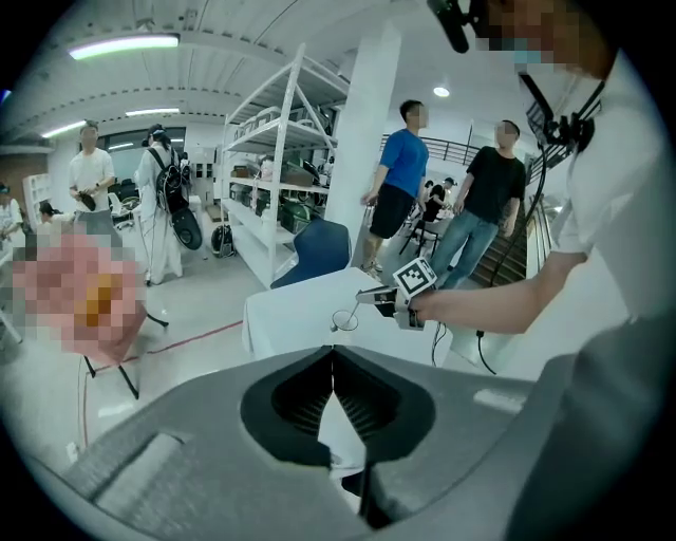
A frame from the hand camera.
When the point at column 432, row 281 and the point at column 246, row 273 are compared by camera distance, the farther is the point at column 246, row 273.
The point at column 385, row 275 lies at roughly 1.87 m from the camera.
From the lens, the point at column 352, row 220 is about 1.24 m away.
